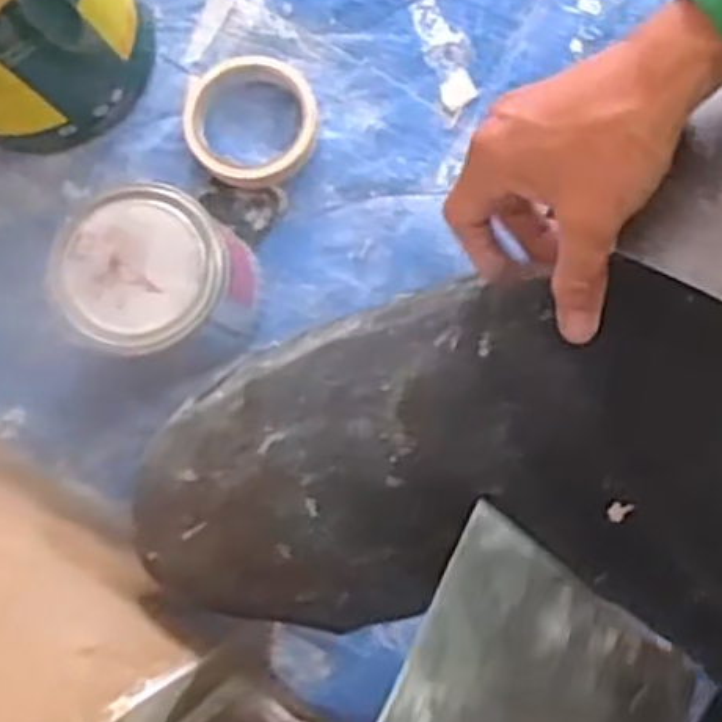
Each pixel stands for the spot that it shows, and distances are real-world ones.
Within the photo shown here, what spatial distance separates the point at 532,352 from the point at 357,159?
0.35 metres

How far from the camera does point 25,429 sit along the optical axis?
792 millimetres

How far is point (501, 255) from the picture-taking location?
0.49 meters

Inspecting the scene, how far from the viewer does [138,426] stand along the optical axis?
2.567ft

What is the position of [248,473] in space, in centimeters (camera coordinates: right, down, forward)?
(-5.1, 5.2, 52.3)

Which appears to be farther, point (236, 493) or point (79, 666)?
point (236, 493)

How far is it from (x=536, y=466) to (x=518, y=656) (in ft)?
0.44

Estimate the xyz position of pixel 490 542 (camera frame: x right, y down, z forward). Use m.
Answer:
(0.043, 0.058, 0.345)

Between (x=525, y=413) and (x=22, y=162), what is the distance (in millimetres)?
498

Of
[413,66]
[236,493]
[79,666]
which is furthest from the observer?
[413,66]

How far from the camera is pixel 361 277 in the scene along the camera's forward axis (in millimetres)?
763

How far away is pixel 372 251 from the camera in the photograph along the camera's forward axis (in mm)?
764

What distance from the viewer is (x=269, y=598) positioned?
1.882 feet

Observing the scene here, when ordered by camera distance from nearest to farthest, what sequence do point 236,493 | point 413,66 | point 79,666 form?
1. point 79,666
2. point 236,493
3. point 413,66

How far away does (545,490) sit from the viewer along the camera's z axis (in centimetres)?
46.5

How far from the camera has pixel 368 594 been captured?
553 mm

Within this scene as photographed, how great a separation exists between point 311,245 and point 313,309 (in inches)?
1.89

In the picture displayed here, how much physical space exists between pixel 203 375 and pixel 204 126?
0.595ft

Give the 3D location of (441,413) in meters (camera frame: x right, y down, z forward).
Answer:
(0.037, 0.022, 0.471)

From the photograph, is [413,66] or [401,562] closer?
[401,562]

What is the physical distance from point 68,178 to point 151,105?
0.08 meters

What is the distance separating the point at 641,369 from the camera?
45.7cm
